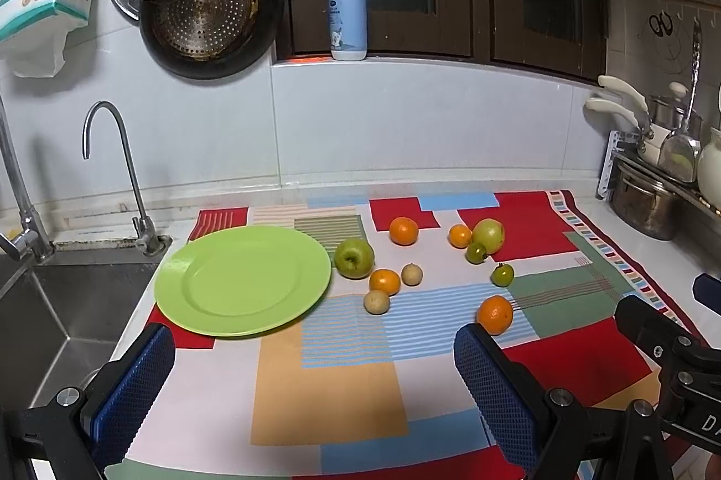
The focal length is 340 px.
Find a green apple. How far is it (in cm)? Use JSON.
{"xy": [353, 257], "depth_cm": 39.7}
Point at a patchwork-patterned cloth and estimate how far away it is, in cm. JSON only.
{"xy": [330, 406], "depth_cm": 26.1}
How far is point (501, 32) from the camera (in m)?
0.51
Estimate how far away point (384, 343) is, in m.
0.32
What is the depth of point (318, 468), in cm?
20.9
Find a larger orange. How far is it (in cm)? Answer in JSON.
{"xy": [494, 314], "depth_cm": 29.9}
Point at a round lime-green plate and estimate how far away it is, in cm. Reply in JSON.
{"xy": [196, 312], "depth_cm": 35.4}
